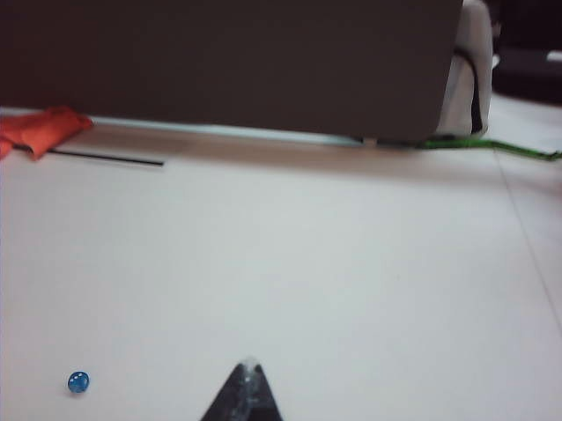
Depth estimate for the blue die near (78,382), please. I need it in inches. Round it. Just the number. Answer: 13
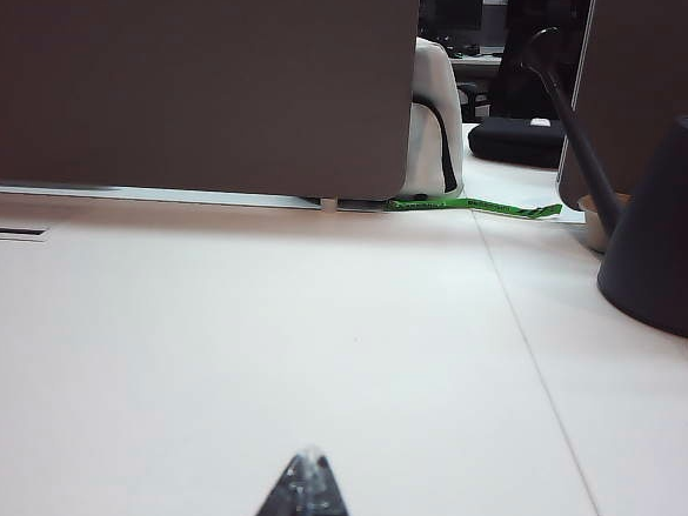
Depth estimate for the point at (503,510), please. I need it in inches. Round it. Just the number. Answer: 12
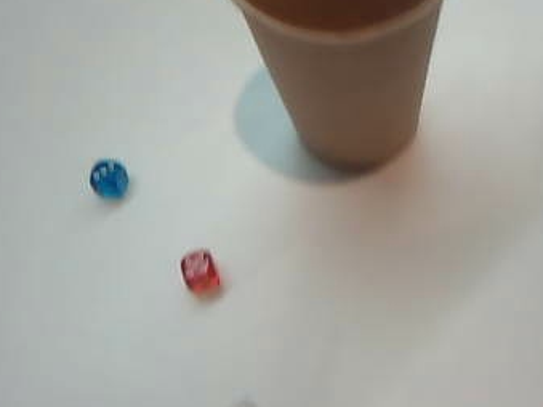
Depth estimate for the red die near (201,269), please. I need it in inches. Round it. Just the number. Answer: 11
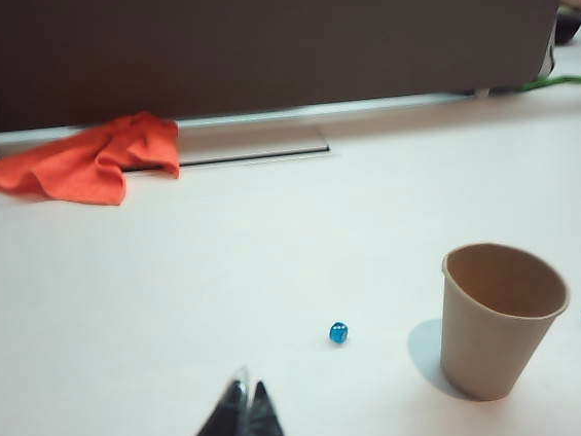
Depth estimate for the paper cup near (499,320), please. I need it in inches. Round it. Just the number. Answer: 11
